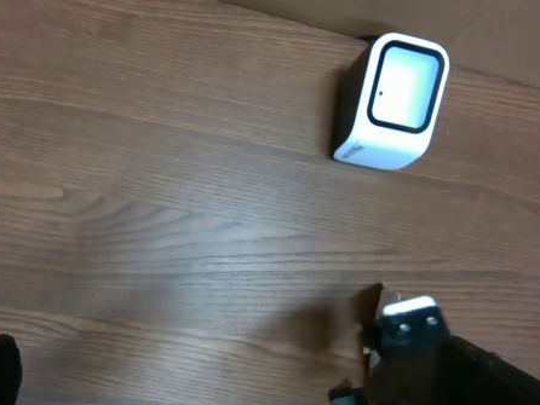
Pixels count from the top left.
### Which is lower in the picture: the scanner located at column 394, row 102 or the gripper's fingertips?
The gripper's fingertips.

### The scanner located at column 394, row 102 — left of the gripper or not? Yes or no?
No.

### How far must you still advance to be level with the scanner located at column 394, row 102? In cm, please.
Roughly 34.1 centimeters.

